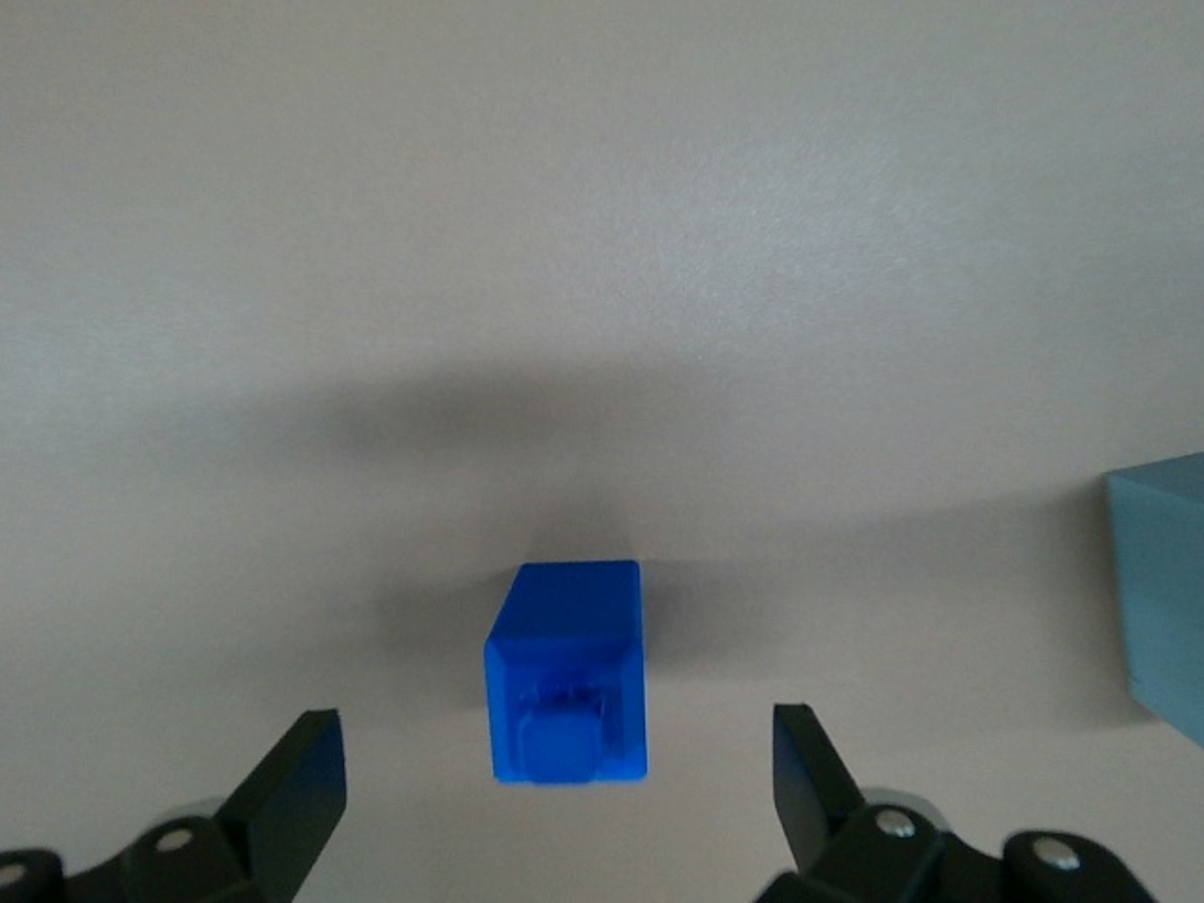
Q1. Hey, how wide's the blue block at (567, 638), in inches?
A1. 1.7

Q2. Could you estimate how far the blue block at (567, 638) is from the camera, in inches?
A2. 7.7

